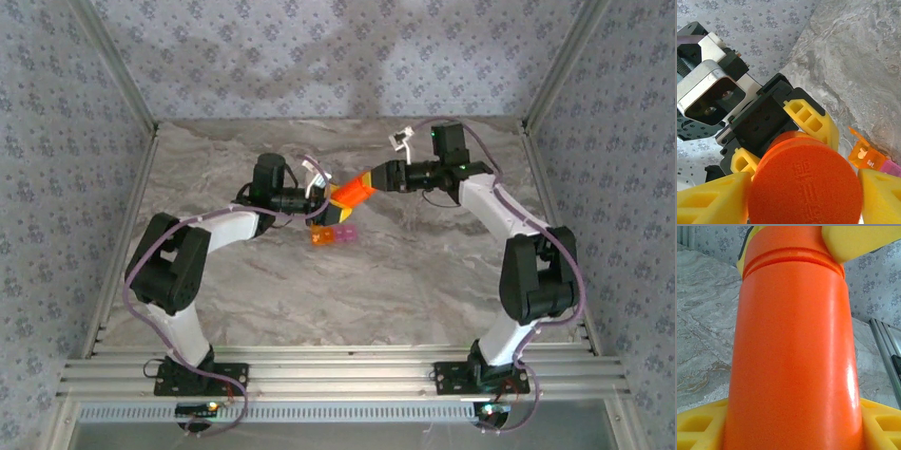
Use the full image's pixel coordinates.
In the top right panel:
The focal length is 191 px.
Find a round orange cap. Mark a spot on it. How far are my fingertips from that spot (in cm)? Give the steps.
Where the fingertips would meet: pixel (804, 179), depth ≈ 9.3 cm
Round orange cap: pixel (806, 185), depth ≈ 7.8 cm
Ahead = object depth - fingertip depth = 7.8 - 9.3 = -1.5 cm
Right of the fingertips ≈ 0.1 cm
Down from the fingertips ≈ -0.3 cm
Straight-line distance = √(ahead² + right² + down²) = √((-1.5)² + 0.1² + (-0.3)²) = 1.5 cm
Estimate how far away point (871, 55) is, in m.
0.382
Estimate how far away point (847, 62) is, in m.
0.433
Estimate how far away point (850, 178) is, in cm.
8.1
